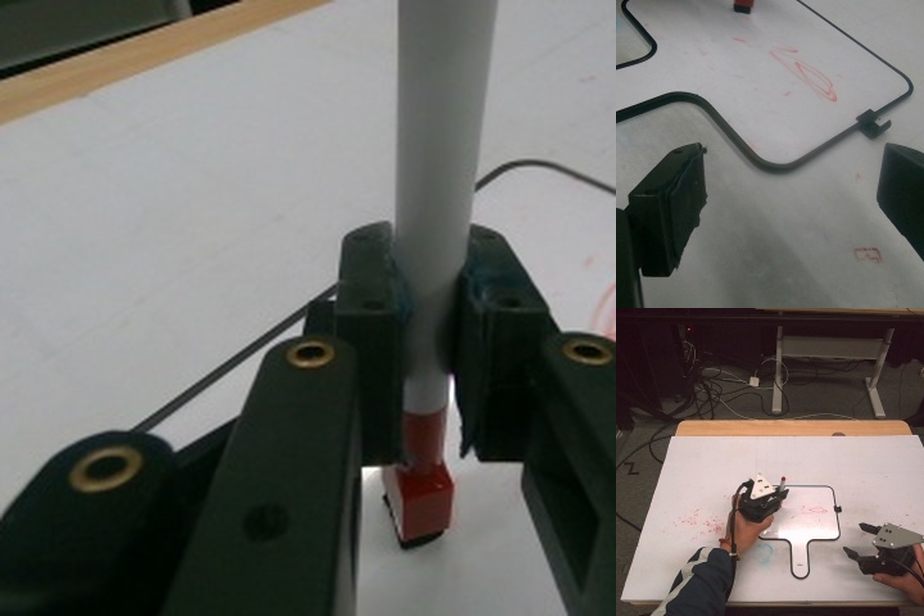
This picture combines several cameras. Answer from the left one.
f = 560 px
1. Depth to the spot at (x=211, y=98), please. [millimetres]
289 millimetres
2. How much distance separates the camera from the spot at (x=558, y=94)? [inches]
10.5 inches
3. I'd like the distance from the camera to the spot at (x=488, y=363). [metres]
0.077 metres
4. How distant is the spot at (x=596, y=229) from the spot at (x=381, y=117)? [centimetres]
12.0 centimetres
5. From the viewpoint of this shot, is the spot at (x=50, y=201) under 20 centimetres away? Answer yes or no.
no
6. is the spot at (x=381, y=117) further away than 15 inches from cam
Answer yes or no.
no
